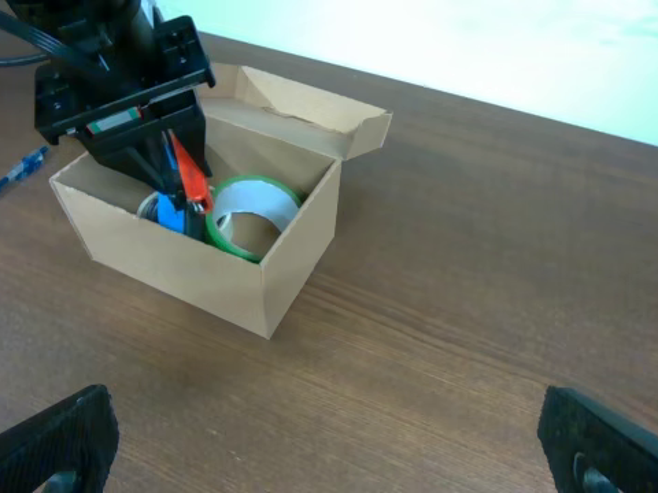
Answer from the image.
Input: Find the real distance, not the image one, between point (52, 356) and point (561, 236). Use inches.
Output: 19.7 inches
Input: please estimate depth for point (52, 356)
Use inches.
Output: 14.2 inches
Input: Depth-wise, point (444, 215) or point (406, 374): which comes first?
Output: point (406, 374)
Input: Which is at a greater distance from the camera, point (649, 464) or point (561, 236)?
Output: point (561, 236)
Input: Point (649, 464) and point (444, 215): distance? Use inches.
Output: 17.2 inches
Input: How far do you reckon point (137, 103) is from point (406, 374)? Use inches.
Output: 11.0 inches
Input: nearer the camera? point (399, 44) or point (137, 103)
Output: point (137, 103)
